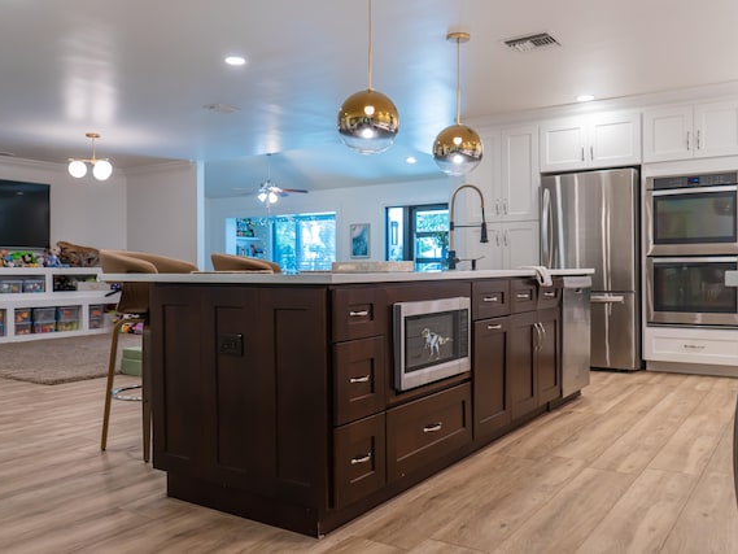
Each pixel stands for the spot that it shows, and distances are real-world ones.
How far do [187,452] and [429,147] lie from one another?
616 cm

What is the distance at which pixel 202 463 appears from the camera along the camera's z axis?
2.28 m

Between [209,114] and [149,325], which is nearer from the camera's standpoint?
[149,325]

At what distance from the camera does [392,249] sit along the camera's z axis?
36.3 feet

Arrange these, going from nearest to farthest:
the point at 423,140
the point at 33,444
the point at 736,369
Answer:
the point at 33,444 → the point at 736,369 → the point at 423,140

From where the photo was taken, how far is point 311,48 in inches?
164

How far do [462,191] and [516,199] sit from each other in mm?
655

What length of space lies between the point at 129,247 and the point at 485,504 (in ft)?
27.1

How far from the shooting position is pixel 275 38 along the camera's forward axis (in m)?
3.98

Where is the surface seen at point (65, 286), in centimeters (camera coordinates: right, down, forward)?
(-408, 12, 866)

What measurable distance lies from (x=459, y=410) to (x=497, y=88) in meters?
3.22

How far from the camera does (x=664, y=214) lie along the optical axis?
517cm

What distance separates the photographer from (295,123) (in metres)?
6.41

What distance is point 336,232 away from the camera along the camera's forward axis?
11.5 meters

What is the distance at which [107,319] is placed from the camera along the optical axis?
880cm

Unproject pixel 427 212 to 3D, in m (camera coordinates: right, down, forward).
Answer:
(0.98, -1.09, 10.83)

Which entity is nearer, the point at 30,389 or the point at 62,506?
the point at 62,506

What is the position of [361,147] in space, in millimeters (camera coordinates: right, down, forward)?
(-37, -618, 3074)

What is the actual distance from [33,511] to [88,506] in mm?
182

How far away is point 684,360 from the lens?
511 cm

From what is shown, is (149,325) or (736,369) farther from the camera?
(736,369)

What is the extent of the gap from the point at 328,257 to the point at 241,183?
2.09 m

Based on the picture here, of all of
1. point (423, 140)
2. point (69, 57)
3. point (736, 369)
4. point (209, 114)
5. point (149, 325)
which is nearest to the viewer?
point (149, 325)
